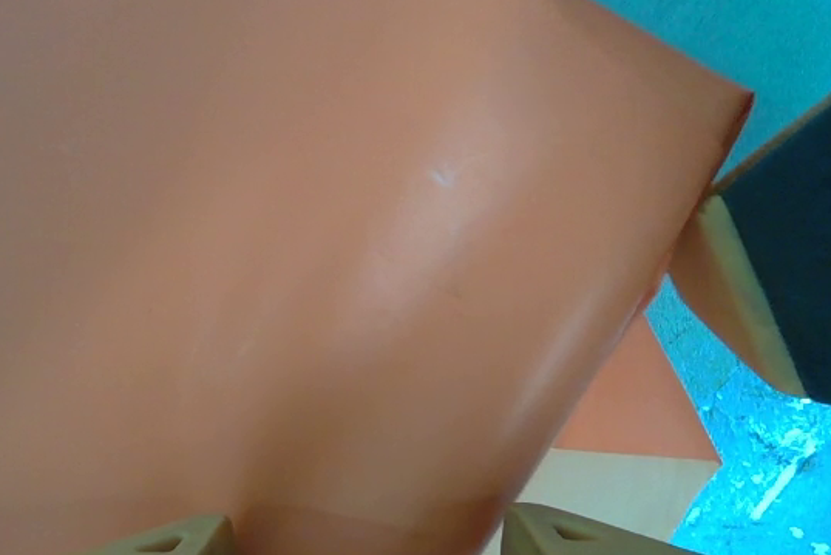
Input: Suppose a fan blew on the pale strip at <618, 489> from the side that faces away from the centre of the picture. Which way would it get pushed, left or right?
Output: Left.
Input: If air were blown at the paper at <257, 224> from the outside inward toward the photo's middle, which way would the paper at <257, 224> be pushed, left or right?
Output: Right.
